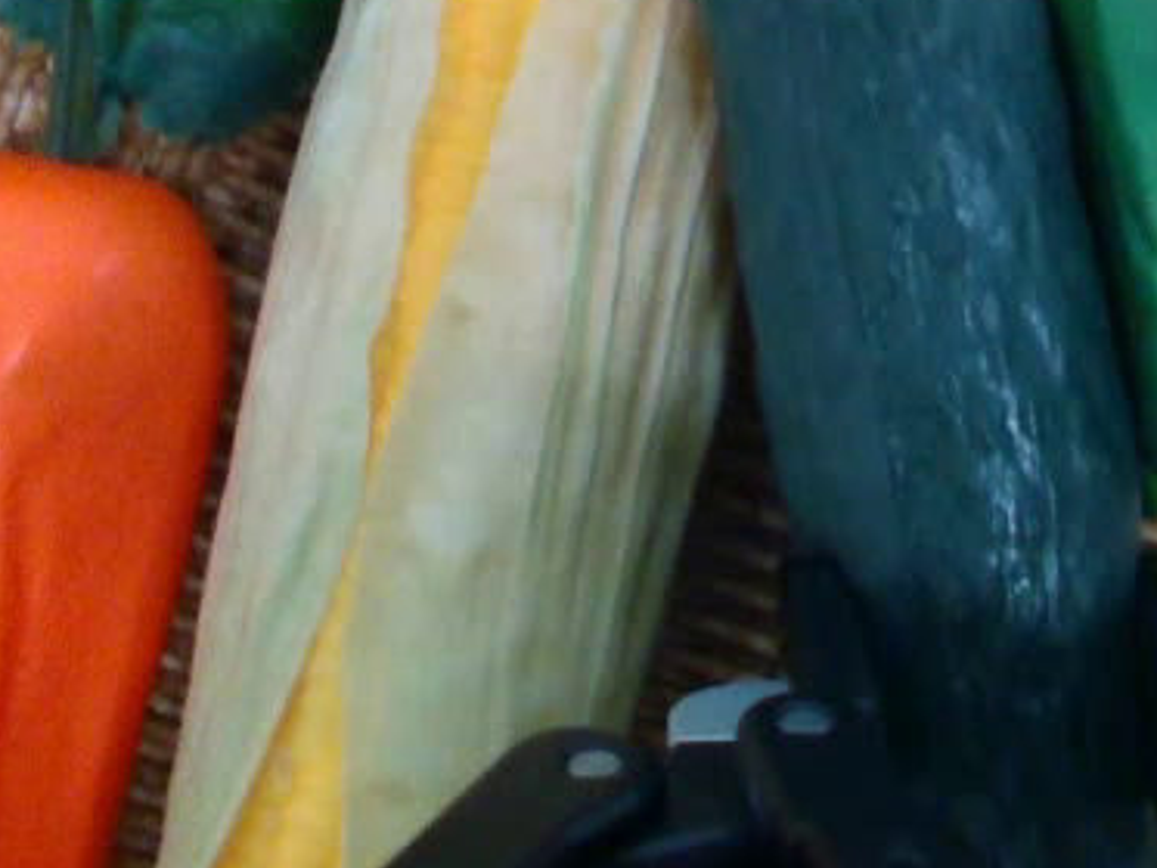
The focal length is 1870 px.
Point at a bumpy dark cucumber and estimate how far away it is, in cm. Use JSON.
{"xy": [910, 203], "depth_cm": 18.1}
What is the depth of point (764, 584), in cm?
23.6
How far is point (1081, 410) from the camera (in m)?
0.183
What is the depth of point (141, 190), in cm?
21.6
